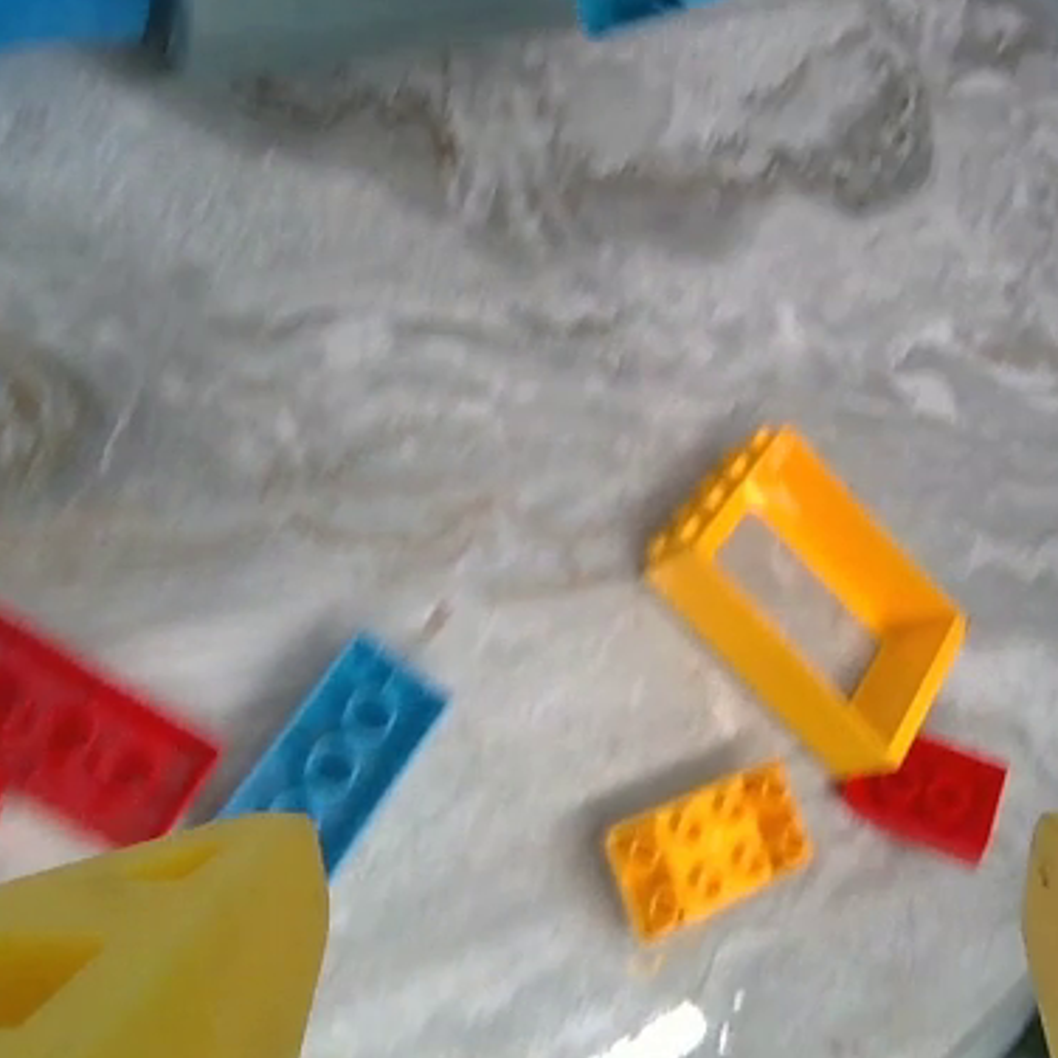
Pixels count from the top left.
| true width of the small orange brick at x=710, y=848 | 3.3 cm |
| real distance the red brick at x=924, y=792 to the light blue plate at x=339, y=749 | 19.2 cm |
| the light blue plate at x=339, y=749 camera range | 27.5 cm |
